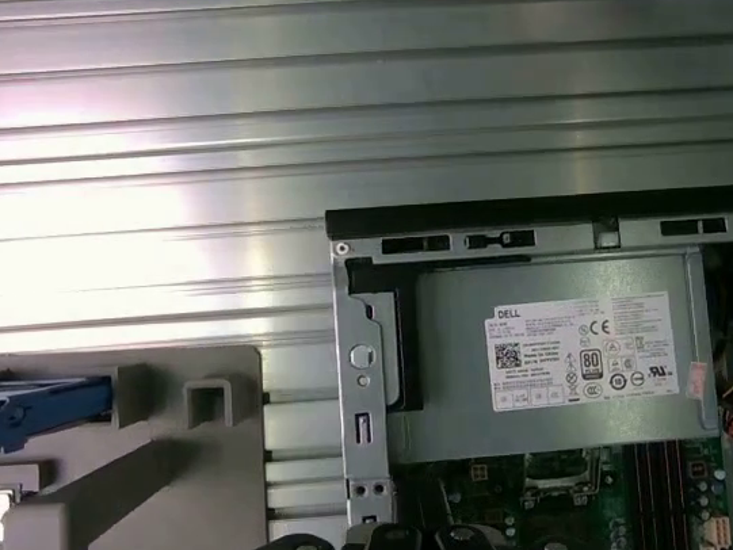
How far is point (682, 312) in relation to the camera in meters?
0.22

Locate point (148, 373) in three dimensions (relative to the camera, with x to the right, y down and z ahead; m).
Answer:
(-0.149, 0.067, 0.368)

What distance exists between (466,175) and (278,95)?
0.484ft

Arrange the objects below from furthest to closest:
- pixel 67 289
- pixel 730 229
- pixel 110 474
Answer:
pixel 67 289 > pixel 110 474 > pixel 730 229

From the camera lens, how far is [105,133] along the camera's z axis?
0.39 meters

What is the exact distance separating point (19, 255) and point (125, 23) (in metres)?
0.18

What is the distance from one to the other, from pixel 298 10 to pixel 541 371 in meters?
0.32

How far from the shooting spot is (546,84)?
0.39 m

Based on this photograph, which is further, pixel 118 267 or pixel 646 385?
pixel 118 267

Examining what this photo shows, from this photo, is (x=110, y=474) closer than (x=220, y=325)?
Yes

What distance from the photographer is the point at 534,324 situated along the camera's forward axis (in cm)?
21.6

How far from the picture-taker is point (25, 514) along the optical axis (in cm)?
22.4

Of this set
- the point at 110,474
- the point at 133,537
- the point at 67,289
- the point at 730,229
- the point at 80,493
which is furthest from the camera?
the point at 67,289

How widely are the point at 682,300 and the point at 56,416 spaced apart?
302mm

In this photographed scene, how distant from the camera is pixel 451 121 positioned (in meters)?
0.39

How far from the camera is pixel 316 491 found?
14.34 inches

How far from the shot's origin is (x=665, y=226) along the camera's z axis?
0.21 meters

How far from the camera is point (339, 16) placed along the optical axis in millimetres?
398

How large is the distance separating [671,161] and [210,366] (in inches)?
14.22

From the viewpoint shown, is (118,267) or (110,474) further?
(118,267)

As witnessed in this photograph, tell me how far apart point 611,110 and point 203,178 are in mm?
300

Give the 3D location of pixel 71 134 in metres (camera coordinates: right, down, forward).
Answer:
(-0.212, -0.100, 0.391)

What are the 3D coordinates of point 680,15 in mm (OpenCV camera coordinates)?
(235, -194, 396)
